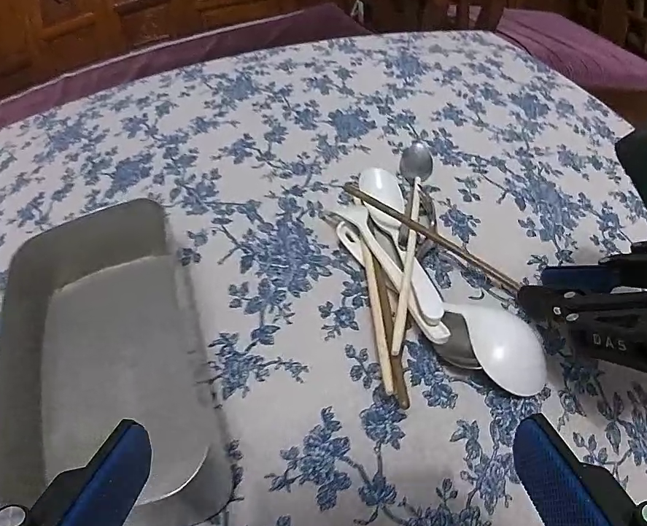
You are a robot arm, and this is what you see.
The image puts the spot at pixel (x=351, y=247) at a depth of 32 cm.
Seen from the camera, of the grey metal tray seen at (x=100, y=354) and the spot at pixel (x=7, y=151) the further one is the spot at pixel (x=7, y=151).
distance from the spot at pixel (x=481, y=470) to the grey metal tray seen at (x=100, y=354) is roughly 24 cm
The distance of the spot at pixel (x=245, y=407) from the spot at pixel (x=351, y=247) is about 14 cm.
Taking the spot at pixel (x=481, y=470) as the reference, the spot at pixel (x=312, y=241) is farther away by 12 cm.
The depth at the spot at pixel (x=214, y=261) is 32 cm.
The distance between the lens and the spot at pixel (x=245, y=407) is 24 cm.
